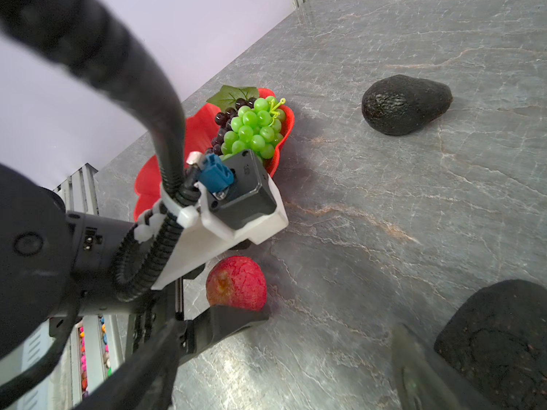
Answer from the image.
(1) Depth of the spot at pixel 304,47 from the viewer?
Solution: I'd estimate 52.2 cm.
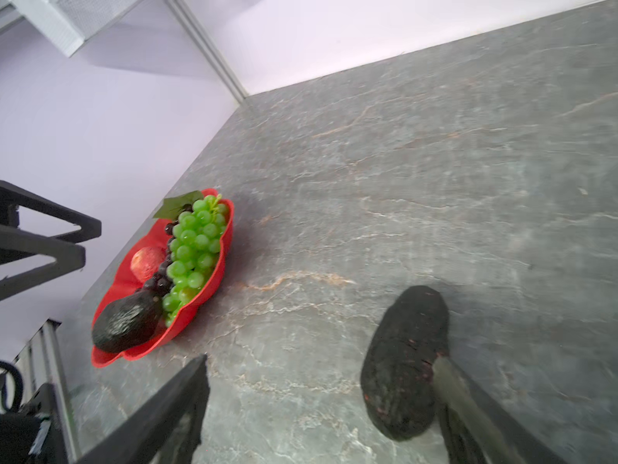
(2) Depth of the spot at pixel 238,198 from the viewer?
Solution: I'd estimate 47.1 cm.
